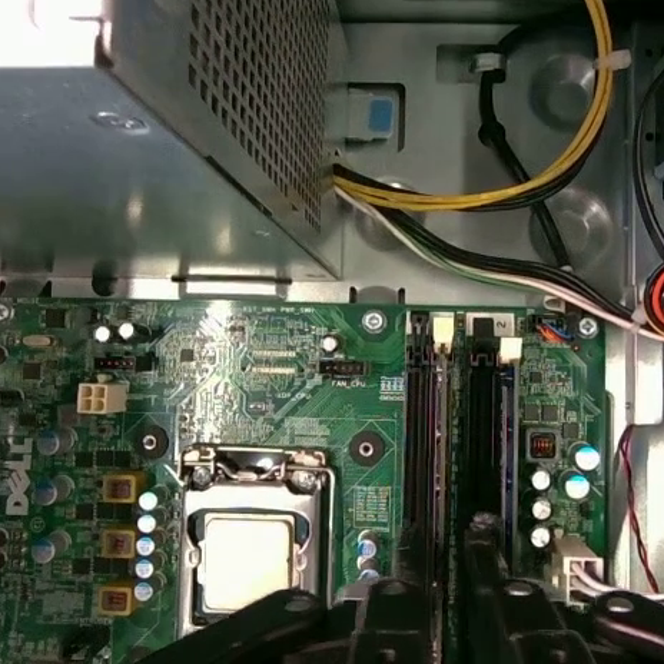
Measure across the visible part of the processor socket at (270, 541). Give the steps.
Actual size ≈ 4.9 cm
Endpoints: (182, 540), (331, 542)
Apparent size = √((331 - 182)² + (542 - 540)²) = 149 px
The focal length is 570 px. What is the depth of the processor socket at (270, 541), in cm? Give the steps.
Depth = focal length × actual size / apparent size = 570 × 4.9 / 149 = 18.7 cm
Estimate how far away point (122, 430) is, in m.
0.196
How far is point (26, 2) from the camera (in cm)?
5.6
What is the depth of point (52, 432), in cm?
18.8
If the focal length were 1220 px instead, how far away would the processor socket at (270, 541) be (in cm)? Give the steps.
Depth = focal length × actual size / apparent size = 1220 × 4.9 / 149 = 40.1 cm
